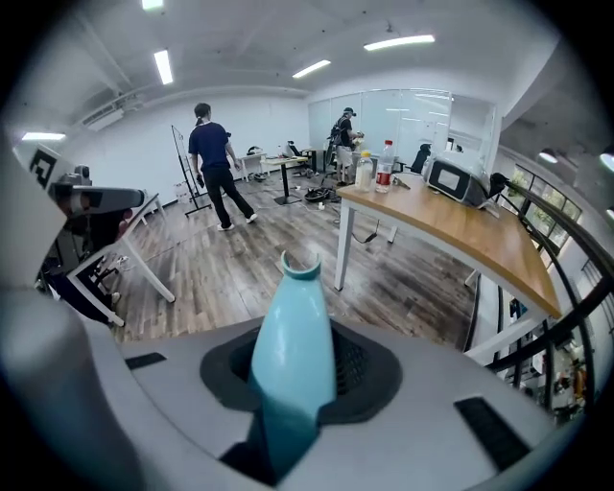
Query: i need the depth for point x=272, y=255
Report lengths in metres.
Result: 1.469 metres
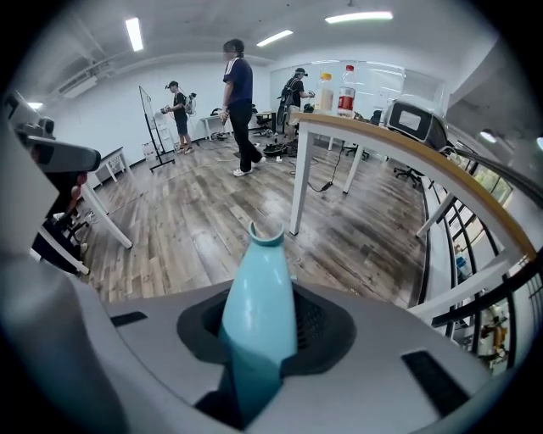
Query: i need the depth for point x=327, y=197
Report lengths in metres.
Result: 1.292 metres
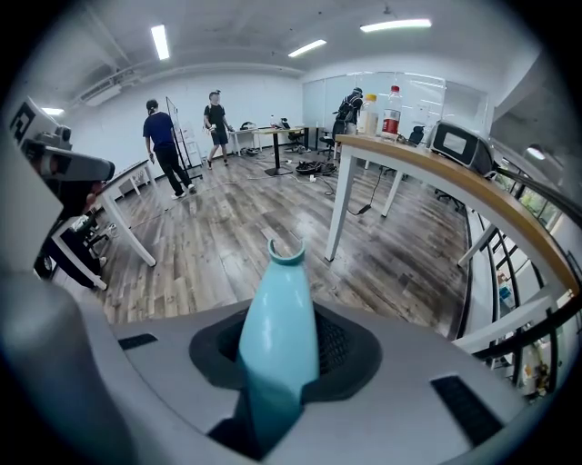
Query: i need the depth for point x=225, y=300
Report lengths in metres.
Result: 0.751 metres
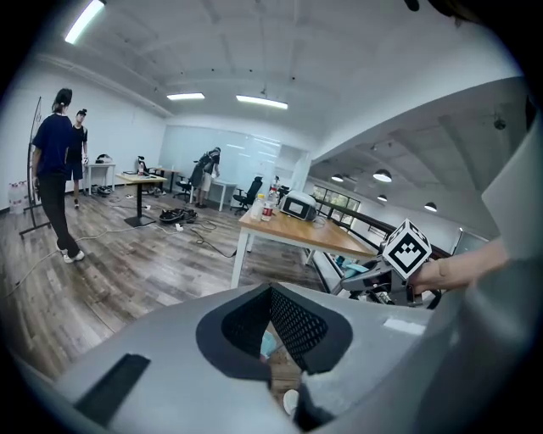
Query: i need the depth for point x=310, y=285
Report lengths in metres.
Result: 1.471 metres
